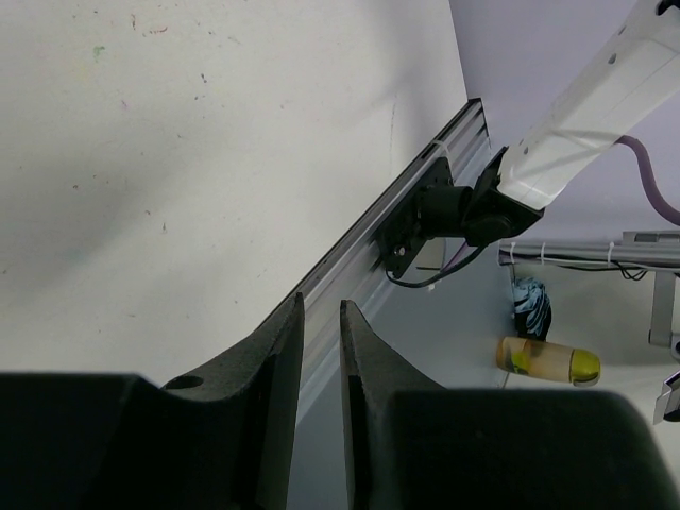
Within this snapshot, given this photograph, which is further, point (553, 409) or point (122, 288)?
point (122, 288)

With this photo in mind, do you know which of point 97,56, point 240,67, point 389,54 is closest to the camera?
point 97,56

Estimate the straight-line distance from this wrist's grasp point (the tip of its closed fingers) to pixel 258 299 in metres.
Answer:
0.198

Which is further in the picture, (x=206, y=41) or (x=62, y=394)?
(x=206, y=41)

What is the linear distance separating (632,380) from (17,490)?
1.128 metres

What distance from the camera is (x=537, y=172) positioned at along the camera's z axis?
0.380 m

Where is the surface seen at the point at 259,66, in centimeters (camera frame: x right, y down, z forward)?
(-6.2, -15.0, 32.5)

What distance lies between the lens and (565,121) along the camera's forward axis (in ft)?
1.098

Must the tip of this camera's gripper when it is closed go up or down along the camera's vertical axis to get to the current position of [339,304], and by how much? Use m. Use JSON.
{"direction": "down", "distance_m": 0.029}

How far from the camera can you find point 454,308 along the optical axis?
25.69 inches

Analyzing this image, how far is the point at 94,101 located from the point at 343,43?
0.839 ft

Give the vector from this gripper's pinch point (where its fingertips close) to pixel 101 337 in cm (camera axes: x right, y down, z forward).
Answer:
(-13.4, 2.9, 9.4)

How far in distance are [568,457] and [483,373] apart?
819 mm

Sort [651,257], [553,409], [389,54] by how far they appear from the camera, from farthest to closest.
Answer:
[651,257], [389,54], [553,409]

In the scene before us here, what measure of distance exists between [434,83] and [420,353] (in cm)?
36.7

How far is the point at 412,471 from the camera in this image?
2.9 cm

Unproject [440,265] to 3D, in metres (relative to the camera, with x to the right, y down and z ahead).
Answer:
(0.145, 0.010, 0.590)

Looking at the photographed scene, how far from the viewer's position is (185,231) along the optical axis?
11.14 inches

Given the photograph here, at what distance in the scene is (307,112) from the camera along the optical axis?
14.59 inches

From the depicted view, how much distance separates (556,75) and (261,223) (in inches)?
20.85

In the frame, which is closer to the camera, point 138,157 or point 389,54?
point 138,157

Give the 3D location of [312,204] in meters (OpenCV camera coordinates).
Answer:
(-0.023, -0.049, 0.384)

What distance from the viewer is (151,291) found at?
26.6 centimetres

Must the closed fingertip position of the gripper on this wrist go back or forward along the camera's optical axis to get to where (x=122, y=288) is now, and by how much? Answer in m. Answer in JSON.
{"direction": "forward", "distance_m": 0.102}

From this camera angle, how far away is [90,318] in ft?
0.782

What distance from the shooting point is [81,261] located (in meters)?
0.233

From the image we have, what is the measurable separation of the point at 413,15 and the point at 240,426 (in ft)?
1.860
